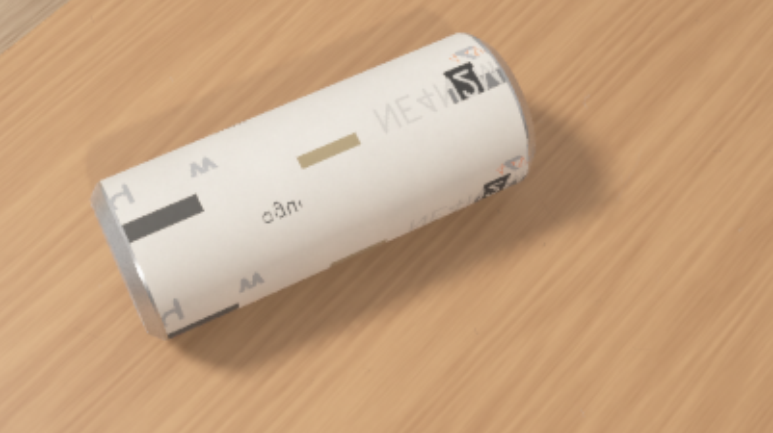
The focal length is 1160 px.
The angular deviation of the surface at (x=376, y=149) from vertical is 67 degrees.
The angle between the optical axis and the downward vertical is 27 degrees.
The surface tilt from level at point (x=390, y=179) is 45 degrees.
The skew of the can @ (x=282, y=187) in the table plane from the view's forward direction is 58 degrees.
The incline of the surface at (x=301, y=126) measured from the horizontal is 15 degrees.
